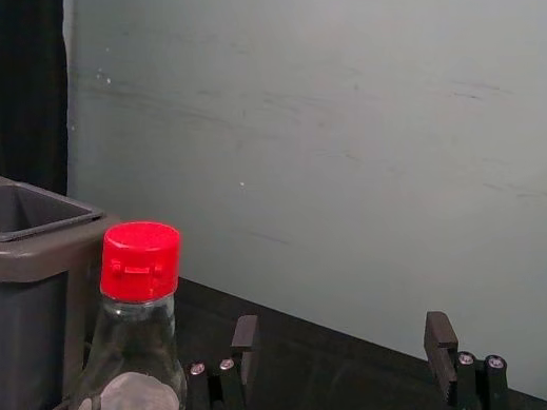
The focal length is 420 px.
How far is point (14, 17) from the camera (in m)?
0.75
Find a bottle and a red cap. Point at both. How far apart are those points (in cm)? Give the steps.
Bottle: at (132, 379), depth ≈ 16.0 cm
Red cap: at (139, 273), depth ≈ 15.1 cm
Offset across the image ≈ 4.4 cm
Depth offset = 16.0 - 15.1 = 0.9 cm
Total distance = sqrt(offset across the image^2 + depth offset^2) = sqrt(4.4^2 + 0.9^2) = 4.5 cm
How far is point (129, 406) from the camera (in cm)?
15.8
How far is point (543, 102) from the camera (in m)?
0.59
